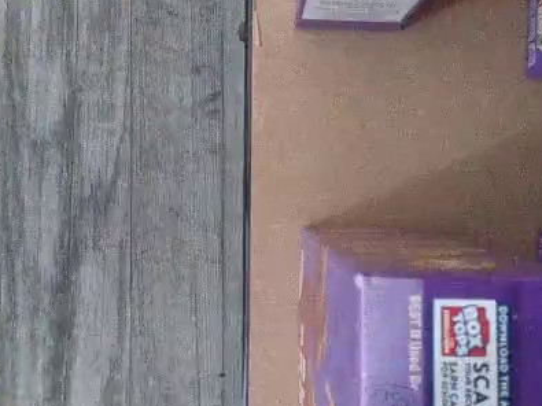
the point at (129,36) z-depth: 43.0 centimetres
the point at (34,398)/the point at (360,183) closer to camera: the point at (360,183)
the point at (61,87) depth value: 43.0 centimetres
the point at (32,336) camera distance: 43.2 centimetres
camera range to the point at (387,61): 36.4 centimetres
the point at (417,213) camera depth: 36.6 centimetres
